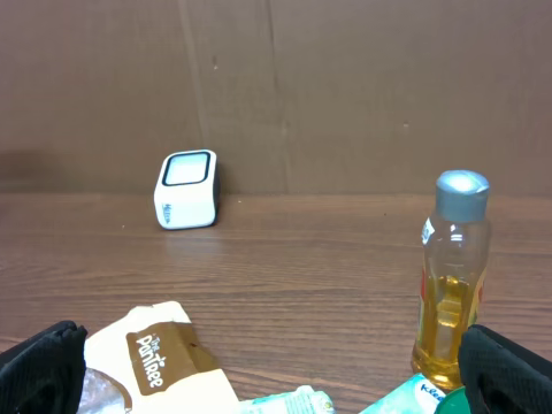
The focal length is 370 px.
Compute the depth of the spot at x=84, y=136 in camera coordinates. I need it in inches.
The distance between the lens and the spot at x=84, y=136 is 29.2 in.
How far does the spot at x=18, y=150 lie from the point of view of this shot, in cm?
The distance from the camera to the spot at x=18, y=150 is 80.8 cm.
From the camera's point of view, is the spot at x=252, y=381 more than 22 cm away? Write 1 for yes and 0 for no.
1
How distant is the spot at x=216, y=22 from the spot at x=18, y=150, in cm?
From the spot at x=18, y=150 to the spot at x=216, y=22 it is 54.7 cm.
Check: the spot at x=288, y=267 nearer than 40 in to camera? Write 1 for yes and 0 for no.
1
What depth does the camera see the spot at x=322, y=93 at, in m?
In this image, the depth of the spot at x=322, y=93 is roughly 0.575 m.
